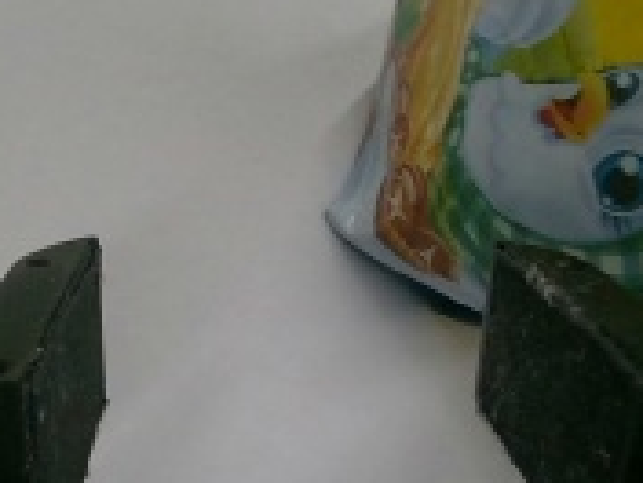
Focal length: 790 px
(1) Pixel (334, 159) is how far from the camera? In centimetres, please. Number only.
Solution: 21.1
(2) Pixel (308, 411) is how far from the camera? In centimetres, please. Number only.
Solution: 17.3
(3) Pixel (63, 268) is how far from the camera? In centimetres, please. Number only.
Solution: 9.5
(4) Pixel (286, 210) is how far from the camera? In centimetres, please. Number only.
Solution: 19.8
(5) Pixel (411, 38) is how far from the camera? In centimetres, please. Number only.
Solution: 18.6
